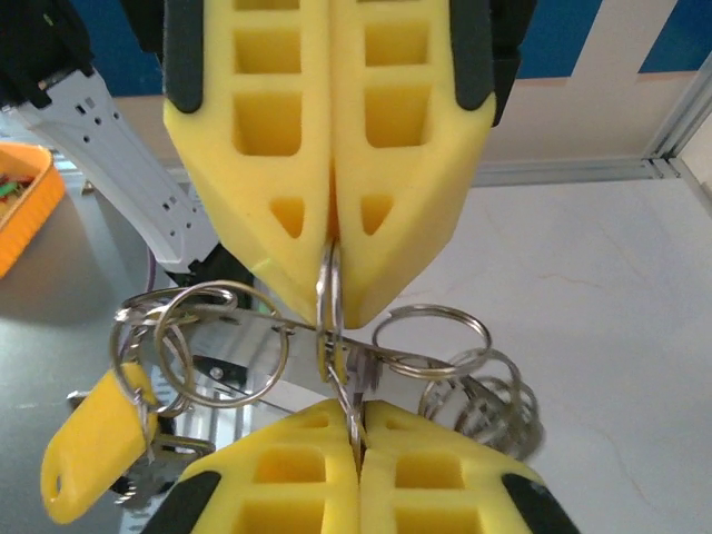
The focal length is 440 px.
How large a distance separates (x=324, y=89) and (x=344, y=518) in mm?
59

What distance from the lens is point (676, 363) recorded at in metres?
0.545

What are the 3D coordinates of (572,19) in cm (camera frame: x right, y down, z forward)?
(30.8, -34.9, 61.0)

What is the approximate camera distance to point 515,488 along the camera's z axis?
0.197 feet

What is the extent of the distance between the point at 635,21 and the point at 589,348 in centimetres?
47.1

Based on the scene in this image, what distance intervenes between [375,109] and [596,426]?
0.556 meters

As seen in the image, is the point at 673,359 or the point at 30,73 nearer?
the point at 30,73

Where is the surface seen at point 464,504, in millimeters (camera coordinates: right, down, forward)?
(15, 32, 58)

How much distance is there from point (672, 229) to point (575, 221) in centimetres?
14.8

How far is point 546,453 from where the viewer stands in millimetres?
486

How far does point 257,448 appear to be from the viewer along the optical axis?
0.071 meters

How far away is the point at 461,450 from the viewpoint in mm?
71

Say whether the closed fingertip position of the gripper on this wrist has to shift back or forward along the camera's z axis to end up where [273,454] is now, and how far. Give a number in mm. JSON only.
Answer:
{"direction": "back", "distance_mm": 23}

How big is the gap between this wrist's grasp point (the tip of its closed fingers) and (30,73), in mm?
374

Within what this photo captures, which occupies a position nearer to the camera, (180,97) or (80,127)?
(180,97)

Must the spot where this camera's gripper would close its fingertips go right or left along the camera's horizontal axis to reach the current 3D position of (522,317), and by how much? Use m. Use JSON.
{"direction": "right", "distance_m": 0.224}

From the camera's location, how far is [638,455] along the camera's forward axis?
484mm

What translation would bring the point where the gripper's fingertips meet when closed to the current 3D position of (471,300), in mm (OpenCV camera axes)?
(159, 13, 505)

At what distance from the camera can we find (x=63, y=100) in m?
0.340

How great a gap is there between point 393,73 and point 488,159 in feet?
2.641

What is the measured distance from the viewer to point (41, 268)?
630 mm

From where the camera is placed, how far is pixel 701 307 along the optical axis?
23.29 inches

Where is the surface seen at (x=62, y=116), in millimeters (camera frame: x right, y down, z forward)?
(-229, -119, 340)

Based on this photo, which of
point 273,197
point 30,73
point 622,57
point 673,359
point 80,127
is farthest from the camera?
point 622,57

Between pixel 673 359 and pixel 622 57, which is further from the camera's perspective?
pixel 622 57

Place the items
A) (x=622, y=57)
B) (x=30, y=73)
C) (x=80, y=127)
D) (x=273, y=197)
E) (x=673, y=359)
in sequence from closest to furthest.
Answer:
(x=273, y=197)
(x=30, y=73)
(x=80, y=127)
(x=673, y=359)
(x=622, y=57)

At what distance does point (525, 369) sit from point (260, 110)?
0.548 meters
